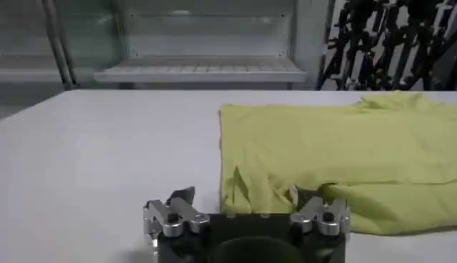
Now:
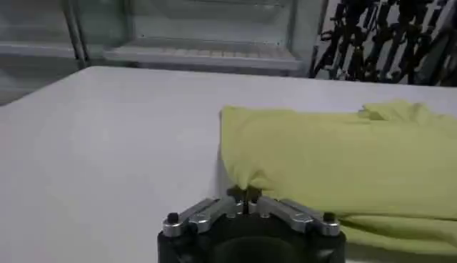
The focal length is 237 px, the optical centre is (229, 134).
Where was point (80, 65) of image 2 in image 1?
[66, 88]
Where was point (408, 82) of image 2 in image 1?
[423, 87]
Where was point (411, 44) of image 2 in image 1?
[423, 47]
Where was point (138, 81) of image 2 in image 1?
[120, 105]
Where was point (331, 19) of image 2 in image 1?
[335, 26]
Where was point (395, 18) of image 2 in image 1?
[405, 21]
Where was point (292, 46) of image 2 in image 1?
[294, 57]
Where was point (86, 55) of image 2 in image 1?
[73, 78]
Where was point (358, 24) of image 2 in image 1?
[365, 29]
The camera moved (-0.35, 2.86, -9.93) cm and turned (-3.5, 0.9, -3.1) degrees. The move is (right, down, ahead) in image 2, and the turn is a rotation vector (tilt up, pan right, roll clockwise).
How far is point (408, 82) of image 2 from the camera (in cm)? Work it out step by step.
Match in image 1: (423, 87)
Lens distortion: small
With the camera's turn undone = (423, 87) rotated by (3.5, -0.9, 3.1) degrees = (422, 83)
Disparity in x = 422 - 408 = 14 px
Pixels from centre = 422 - 229 = 193 px
Depth = (focal length * move right - pixels from centre * move ahead) / disparity = (237 * (-0.35) - 193 * (-9.93)) / 14 = (-82.95 - (-1916.49)) / 14 = 1833.54 / 14 = 131.0 cm
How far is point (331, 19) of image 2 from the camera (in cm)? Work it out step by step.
Match in image 1: (335, 26)
Lens distortion: small
With the camera's turn undone = (335, 26) rotated by (3.5, -0.9, 3.1) degrees = (340, 15)
Disparity in x = 340 - 331 = 9 px, too small to triangulate
Depth ~ 128.3 cm
